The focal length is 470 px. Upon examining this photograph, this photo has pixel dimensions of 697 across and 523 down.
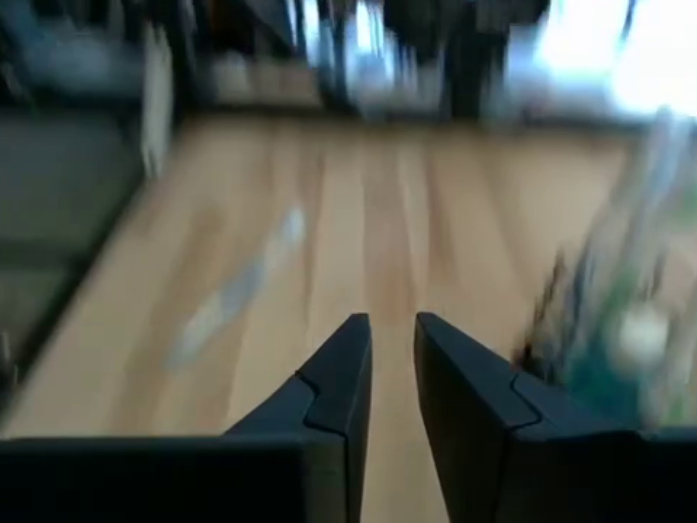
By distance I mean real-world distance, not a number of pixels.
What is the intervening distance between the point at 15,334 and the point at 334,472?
0.390 metres

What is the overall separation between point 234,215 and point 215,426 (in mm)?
228

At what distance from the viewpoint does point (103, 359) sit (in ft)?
1.107

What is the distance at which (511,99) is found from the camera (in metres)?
0.623

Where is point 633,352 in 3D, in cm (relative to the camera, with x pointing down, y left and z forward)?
(4.5, -14.1, 23.1)

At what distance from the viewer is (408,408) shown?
314mm

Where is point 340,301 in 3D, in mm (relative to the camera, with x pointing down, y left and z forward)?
(32, 6, 387)

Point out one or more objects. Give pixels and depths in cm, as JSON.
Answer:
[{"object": "station", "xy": [620, 342], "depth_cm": 23.4}]

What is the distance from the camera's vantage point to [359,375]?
7.5cm

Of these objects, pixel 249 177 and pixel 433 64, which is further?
pixel 433 64

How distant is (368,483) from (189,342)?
0.164 meters

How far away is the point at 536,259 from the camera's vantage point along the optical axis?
1.425 feet

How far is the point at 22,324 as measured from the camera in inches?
14.19

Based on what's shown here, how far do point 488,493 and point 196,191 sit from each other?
1.598ft

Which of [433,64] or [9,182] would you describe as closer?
[9,182]

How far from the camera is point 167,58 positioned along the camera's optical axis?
54.9 centimetres

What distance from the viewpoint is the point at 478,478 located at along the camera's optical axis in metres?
0.066

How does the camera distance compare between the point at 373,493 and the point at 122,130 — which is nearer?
the point at 373,493
